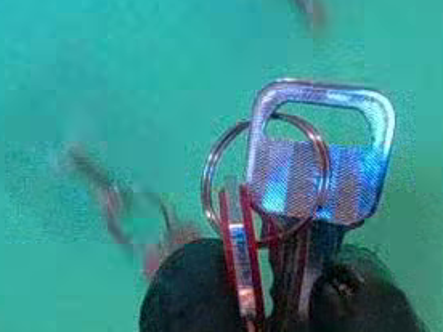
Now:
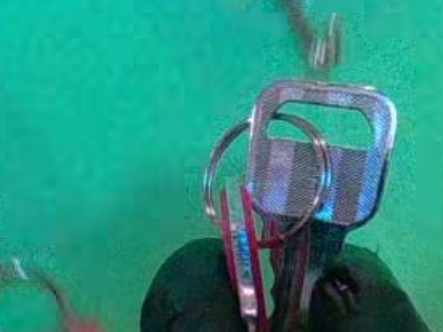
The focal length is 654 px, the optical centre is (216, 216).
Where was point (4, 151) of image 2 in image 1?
[115, 116]
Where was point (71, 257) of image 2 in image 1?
[170, 182]
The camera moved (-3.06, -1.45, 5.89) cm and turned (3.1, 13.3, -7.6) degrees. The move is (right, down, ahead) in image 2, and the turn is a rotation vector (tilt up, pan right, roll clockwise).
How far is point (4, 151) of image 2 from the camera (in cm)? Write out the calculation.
Match in image 1: (115, 116)
Lens distortion: small
With the camera's turn undone = (115, 116) rotated by (-3.1, -13.3, 7.6) degrees = (-34, 123)
Shift in x = -34 - 4 = -38 px
Pixels from centre = -34 - 216 = -250 px
Depth = (focal length * move right - pixels from centre * move ahead) / shift = (654 * (-3.06) - (-250) * 5.89) / (-38) = (-2001.24 - (-1472.5)) / (-38) = -528.74 / (-38) = 13.9 cm
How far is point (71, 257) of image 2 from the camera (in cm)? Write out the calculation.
Match in image 1: (170, 182)
Lens distortion: small
With the camera's turn undone = (170, 182) rotated by (-3.1, -13.3, 7.6) degrees = (15, 200)
Shift in y = 200 - 257 = -57 px
Pixels from centre = 200 - 216 = -16 px
Depth = (focal length * move down - pixels from centre * move ahead) / shift = (654 * (-1.45) - (-16) * 5.89) / (-57) = (-948.3 - (-94.24)) / (-57) = -854.06 / (-57) = 15.0 cm
